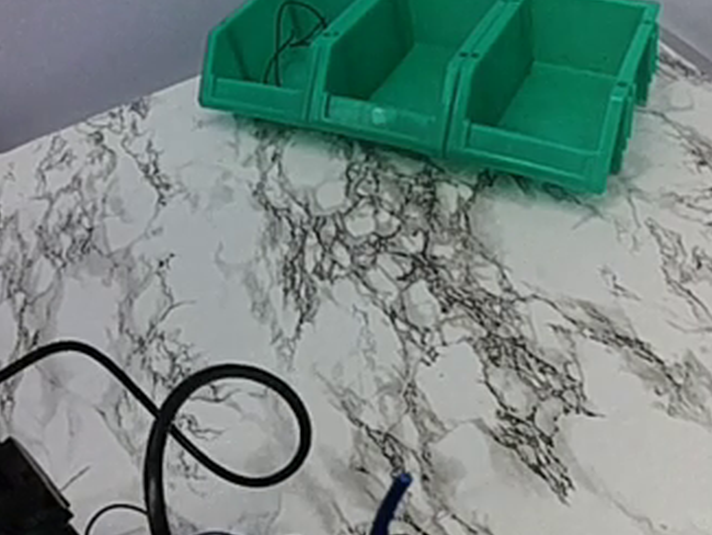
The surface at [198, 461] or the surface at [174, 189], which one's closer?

The surface at [198, 461]

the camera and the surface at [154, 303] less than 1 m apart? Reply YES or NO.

YES

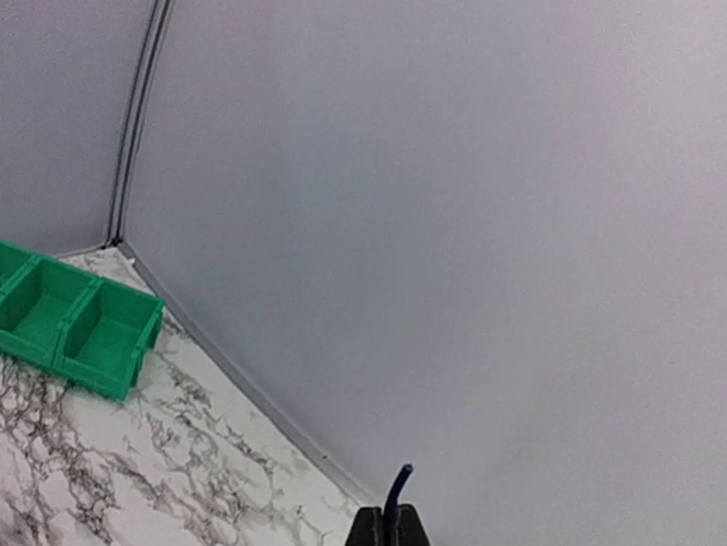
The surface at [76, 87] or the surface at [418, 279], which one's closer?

The surface at [418, 279]

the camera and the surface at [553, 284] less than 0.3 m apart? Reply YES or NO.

NO

